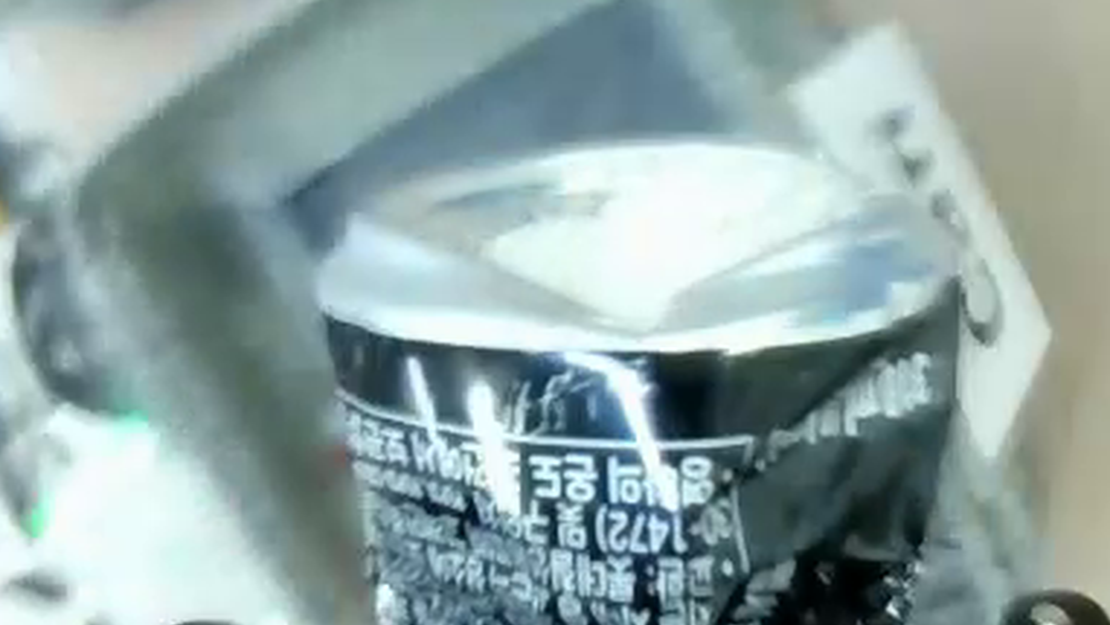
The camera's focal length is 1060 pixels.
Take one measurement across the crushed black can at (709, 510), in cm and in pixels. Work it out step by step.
True size: about 5.8 cm
Opposite edges: (370, 572), (936, 469)
Size in pixels = sqrt((936 - 370)^2 + (572 - 469)^2) = 575 px
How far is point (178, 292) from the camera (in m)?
0.336
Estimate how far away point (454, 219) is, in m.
0.104
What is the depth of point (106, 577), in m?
0.512
